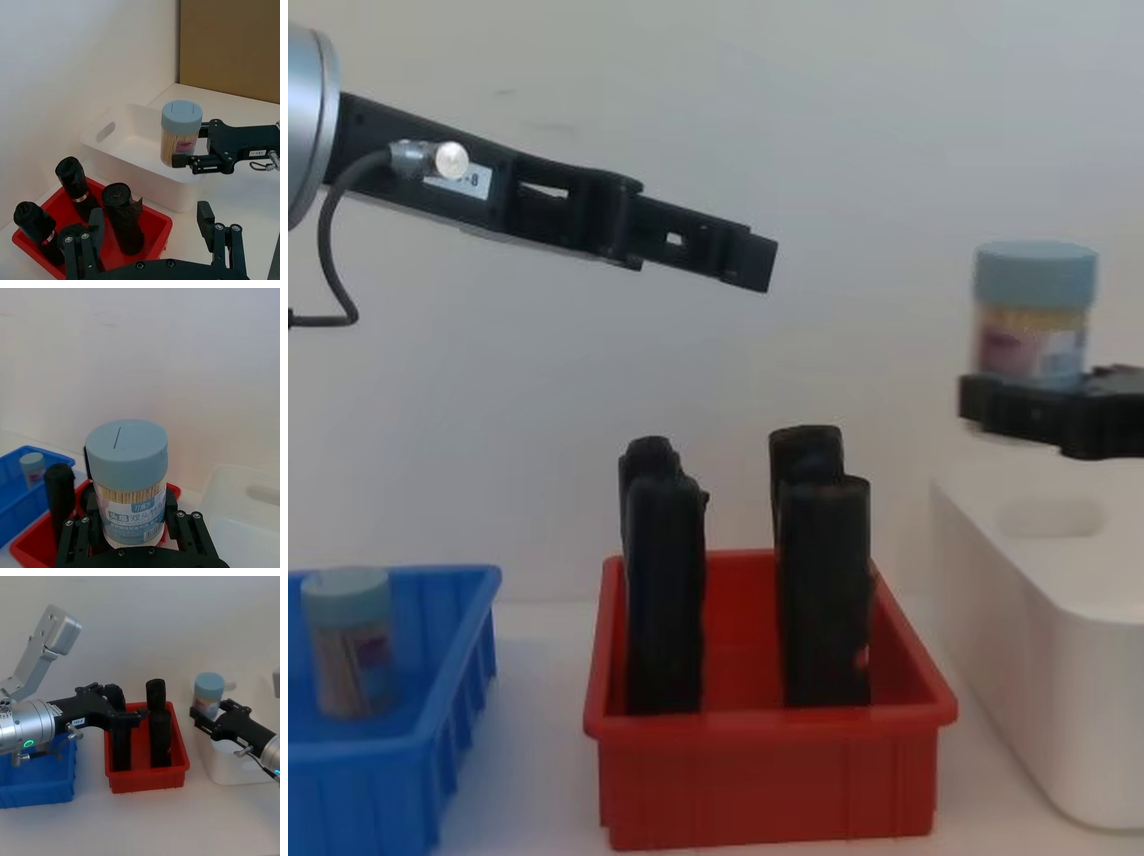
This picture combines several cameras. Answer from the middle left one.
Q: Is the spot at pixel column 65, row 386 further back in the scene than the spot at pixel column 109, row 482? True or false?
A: True.
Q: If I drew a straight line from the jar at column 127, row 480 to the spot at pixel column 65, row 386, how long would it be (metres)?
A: 0.542
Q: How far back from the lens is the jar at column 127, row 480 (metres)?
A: 0.116
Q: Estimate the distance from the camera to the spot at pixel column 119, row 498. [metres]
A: 0.124
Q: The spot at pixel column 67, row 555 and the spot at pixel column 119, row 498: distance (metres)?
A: 0.039
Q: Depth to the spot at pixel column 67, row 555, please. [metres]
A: 0.116
